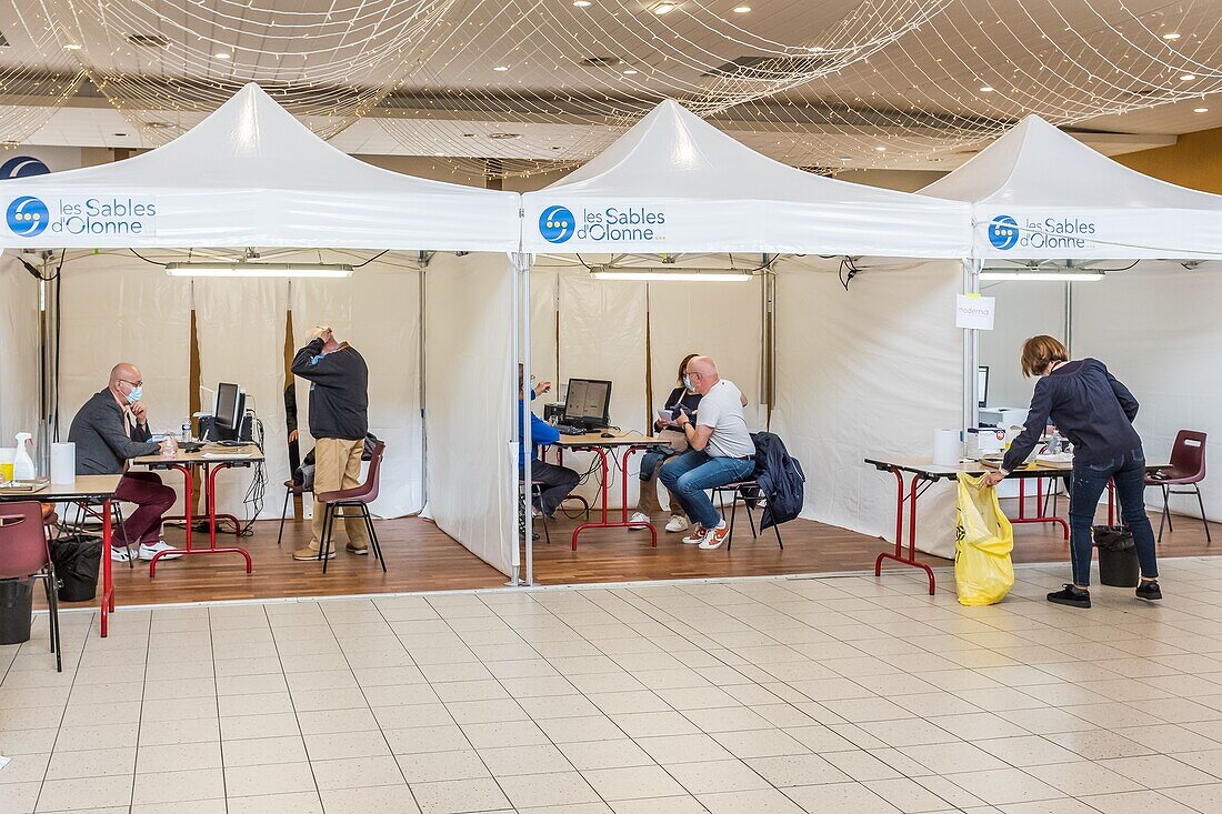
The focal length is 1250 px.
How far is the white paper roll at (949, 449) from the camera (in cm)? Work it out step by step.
Endpoints: (948, 428), (948, 465)
Actual size ≈ 19.8 cm
Apparent size = 465 − 428 = 37 px
Distance from the camera = focal length × actual size ÷ apparent size = 1250 × 19.8 ÷ 37 = 668.9 cm
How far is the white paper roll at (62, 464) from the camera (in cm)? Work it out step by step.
Endpoints: (63, 442), (63, 485)
Actual size ≈ 20.2 cm
Apparent size = 485 − 442 = 43 px
Distance from the camera = focal length × actual size ÷ apparent size = 1250 × 20.2 ÷ 43 = 587.2 cm
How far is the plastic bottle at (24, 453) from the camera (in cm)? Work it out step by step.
Endpoints: (24, 432), (24, 481)
Actual size ≈ 23.6 cm
Apparent size = 481 − 432 = 49 px
Distance from the camera = focal length × actual size ÷ apparent size = 1250 × 23.6 ÷ 49 = 602.0 cm
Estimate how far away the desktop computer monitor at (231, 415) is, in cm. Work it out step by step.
Endpoints: (233, 383), (224, 441)
Actual size ≈ 38.6 cm
Apparent size = √((233 − 224)² + (441 − 383)²) = 59 px
Distance from the camera = focal length × actual size ÷ apparent size = 1250 × 38.6 ÷ 59 = 817.8 cm
